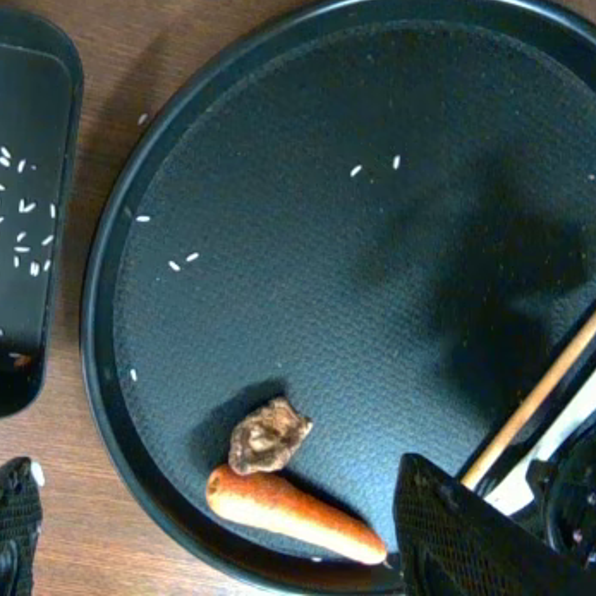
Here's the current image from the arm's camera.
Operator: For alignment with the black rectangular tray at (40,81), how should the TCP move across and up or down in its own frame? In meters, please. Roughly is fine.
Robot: Left by 0.09 m; up by 0.04 m.
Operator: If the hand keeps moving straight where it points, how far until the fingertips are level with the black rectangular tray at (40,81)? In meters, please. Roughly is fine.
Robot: Approx. 0.22 m.
